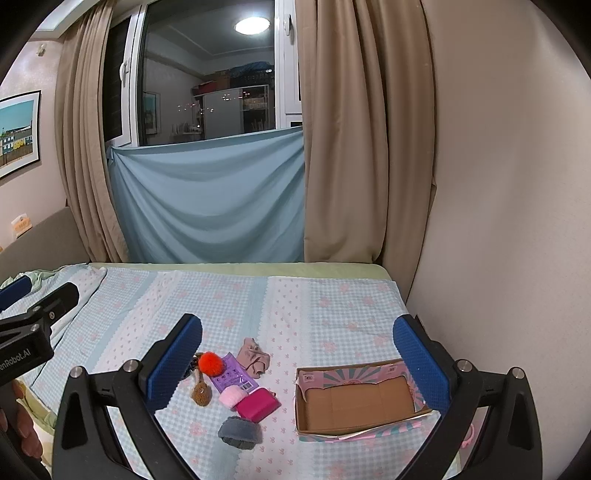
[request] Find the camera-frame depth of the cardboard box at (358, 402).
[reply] It's about 46.3 cm away.
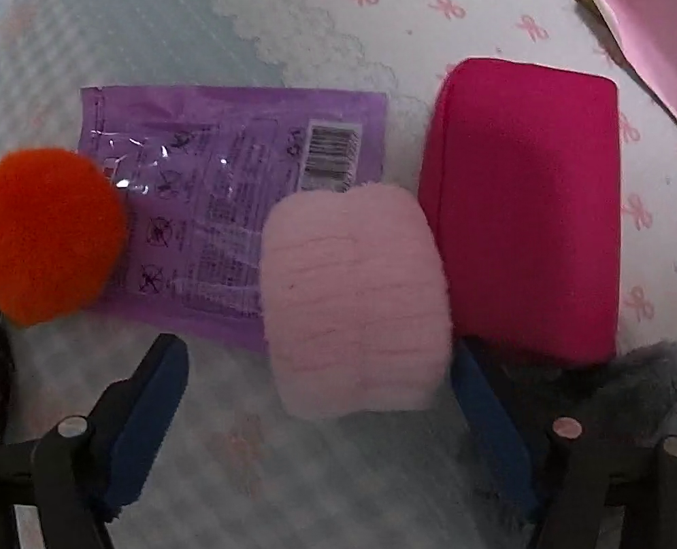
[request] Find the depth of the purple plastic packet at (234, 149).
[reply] It's about 14.8 cm away.
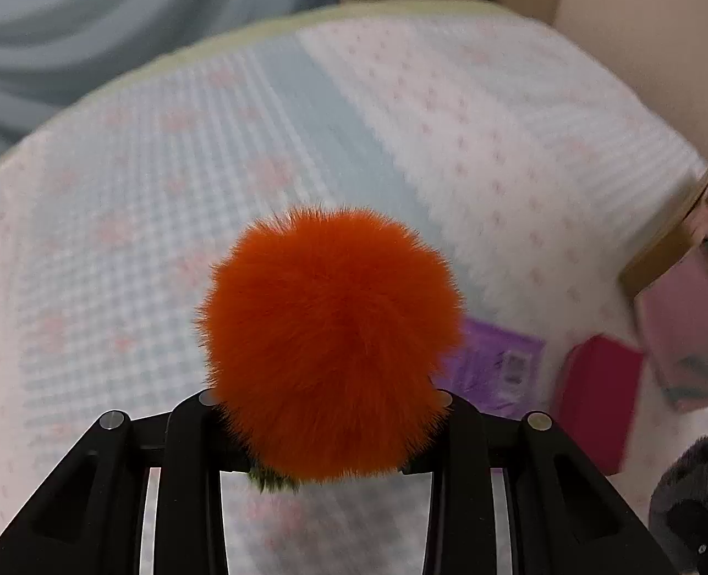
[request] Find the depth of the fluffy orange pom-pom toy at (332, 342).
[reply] It's about 6.1 cm away.
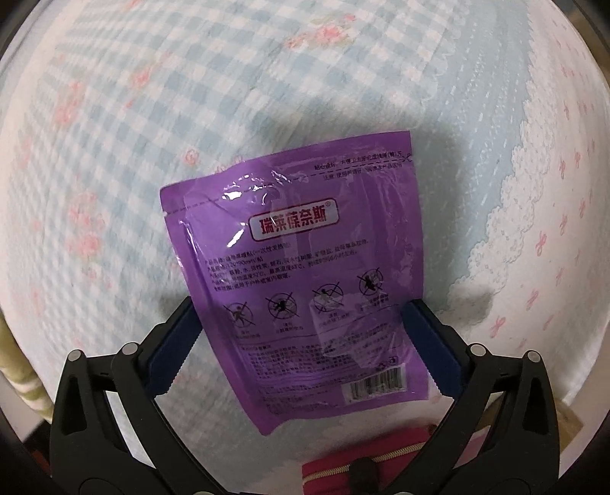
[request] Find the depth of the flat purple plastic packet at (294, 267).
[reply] It's about 8.9 cm away.
